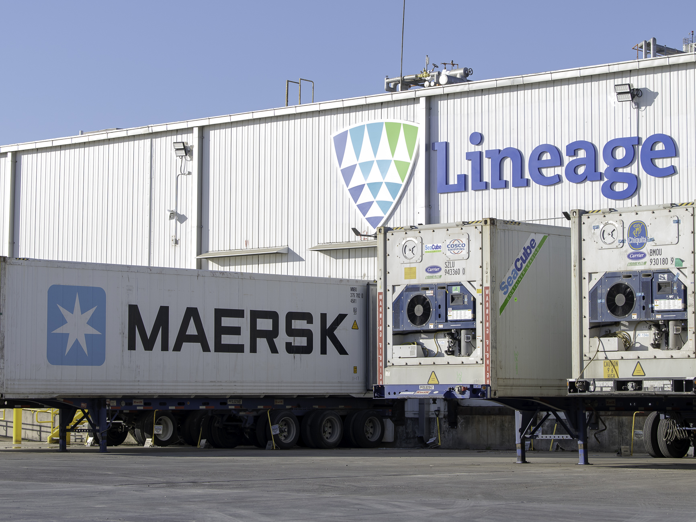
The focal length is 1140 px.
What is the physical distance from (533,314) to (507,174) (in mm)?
10275

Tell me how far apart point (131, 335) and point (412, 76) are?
599 inches

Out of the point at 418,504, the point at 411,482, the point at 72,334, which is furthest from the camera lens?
the point at 72,334

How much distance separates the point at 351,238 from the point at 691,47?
1089 centimetres

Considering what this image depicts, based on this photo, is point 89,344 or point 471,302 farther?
point 89,344

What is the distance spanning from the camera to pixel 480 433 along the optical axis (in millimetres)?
28456

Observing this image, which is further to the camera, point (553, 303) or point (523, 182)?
point (523, 182)

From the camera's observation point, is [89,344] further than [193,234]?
No

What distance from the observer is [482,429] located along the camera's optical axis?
28.4 m

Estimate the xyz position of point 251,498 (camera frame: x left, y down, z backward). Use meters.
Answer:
(1.05, 2.59, -12.46)

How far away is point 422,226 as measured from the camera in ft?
65.2

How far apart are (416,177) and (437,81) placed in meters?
4.45

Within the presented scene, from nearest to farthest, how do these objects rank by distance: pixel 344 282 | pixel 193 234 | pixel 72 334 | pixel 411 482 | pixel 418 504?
1. pixel 418 504
2. pixel 411 482
3. pixel 72 334
4. pixel 344 282
5. pixel 193 234

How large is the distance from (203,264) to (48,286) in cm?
1208

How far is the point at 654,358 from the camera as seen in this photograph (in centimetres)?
1712

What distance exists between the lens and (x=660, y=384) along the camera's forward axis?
1694cm

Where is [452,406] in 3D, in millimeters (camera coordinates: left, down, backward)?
(-2659, 3705, -28918)

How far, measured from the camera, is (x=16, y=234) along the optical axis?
38.3m

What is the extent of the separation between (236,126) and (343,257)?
548 cm

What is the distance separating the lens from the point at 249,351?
2538 centimetres

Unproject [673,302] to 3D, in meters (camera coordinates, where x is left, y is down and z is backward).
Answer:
(-4.88, 0.62, -17.04)

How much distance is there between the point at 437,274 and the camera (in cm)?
1962

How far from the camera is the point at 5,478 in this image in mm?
15529
